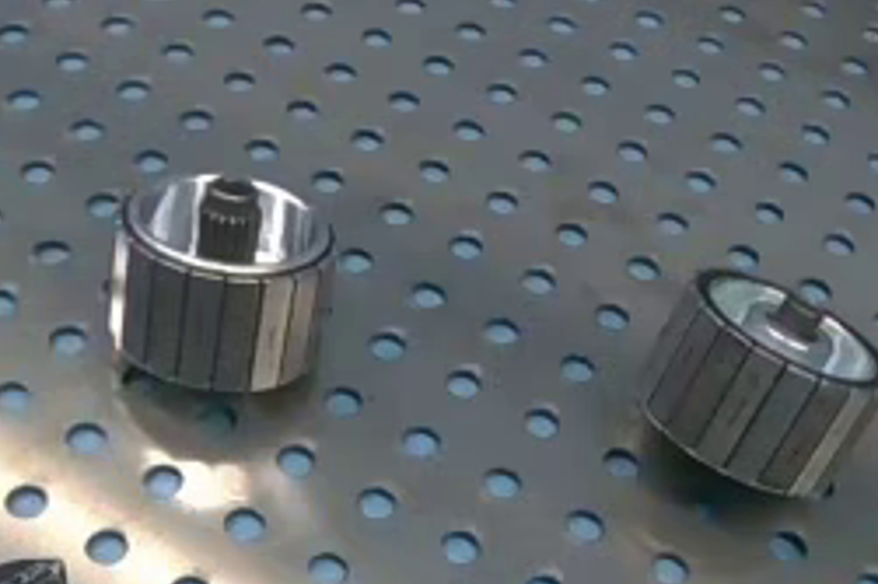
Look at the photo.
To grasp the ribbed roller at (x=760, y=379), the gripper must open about 1.5 inches.
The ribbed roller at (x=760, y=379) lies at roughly 9.6 inches from the camera.
